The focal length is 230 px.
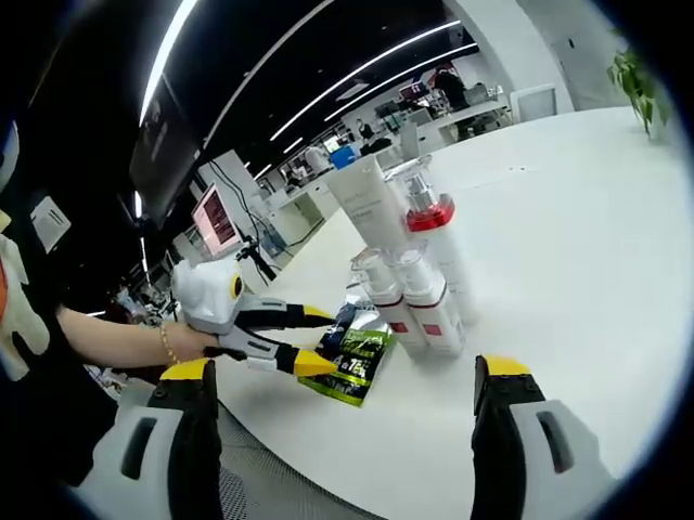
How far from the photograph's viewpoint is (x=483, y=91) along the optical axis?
7.731 ft

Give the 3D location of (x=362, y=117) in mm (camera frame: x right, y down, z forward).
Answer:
(443, -3459, 4755)

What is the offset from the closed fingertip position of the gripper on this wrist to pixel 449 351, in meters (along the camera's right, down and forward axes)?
(0.084, 0.028, 0.054)

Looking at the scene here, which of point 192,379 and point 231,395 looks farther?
point 231,395

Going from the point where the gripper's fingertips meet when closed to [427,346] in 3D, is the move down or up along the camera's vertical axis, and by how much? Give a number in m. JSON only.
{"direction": "down", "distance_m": 0.029}

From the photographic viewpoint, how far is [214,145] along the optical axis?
3.664 m

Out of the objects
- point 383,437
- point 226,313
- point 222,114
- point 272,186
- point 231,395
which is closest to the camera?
point 383,437

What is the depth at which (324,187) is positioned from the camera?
290.4cm

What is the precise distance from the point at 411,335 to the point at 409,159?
6.983 feet

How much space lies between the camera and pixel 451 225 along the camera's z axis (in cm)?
16.0

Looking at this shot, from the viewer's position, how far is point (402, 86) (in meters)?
4.072

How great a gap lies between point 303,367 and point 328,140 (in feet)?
19.033

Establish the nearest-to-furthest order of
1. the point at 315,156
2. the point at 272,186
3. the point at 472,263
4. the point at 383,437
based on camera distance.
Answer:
the point at 383,437, the point at 472,263, the point at 315,156, the point at 272,186

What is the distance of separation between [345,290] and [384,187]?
0.849ft

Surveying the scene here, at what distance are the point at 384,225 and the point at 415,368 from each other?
14.4 centimetres

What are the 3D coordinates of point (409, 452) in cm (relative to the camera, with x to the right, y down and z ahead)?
(5.3, 15.7, 13.3)

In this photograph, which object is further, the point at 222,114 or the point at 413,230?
the point at 222,114

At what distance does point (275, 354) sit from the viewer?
0.724 feet

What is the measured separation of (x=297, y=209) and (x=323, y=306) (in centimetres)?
367.8

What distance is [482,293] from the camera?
0.228 metres

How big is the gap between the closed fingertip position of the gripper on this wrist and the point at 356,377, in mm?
129

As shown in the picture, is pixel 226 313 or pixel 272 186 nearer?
pixel 226 313

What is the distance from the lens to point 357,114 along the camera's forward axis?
4751 millimetres

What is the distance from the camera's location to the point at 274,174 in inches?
208.05

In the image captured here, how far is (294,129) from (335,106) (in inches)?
45.85

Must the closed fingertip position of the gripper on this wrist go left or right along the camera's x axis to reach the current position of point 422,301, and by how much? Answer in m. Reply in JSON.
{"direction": "right", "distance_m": 0.045}

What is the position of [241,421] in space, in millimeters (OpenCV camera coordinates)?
(-153, 241, 253)
